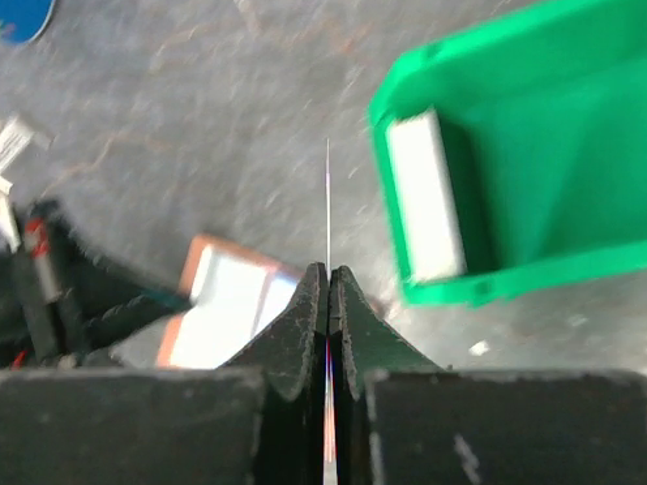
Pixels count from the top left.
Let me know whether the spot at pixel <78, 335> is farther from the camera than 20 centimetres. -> Yes.
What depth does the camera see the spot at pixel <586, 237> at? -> 27.2 centimetres.
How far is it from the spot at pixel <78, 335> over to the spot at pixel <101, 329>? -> 2.0 centimetres.
